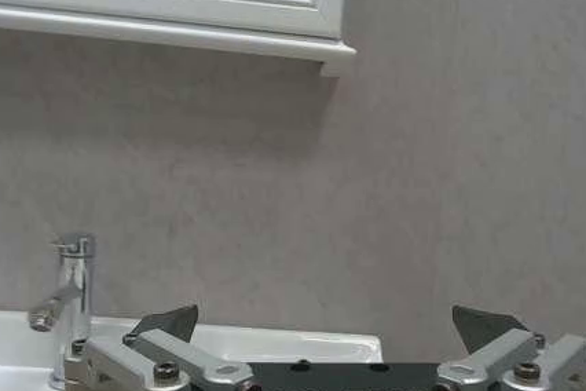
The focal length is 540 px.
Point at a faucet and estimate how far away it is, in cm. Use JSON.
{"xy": [76, 306], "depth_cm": 64.6}
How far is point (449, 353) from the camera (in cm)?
78.0
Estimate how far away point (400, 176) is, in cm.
76.4
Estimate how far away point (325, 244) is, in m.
0.759
